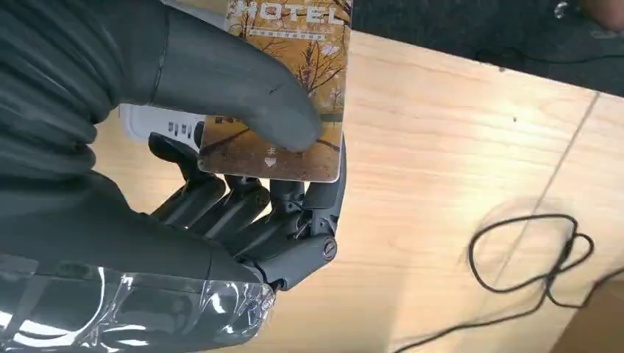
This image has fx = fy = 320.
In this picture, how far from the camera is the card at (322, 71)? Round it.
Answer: 5 inches
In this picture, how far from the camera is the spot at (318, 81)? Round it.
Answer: 5 inches
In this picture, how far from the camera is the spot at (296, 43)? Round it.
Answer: 5 inches
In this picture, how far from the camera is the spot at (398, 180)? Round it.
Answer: 11 inches
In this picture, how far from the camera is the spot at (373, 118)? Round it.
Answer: 10 inches
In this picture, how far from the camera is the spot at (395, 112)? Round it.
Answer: 10 inches
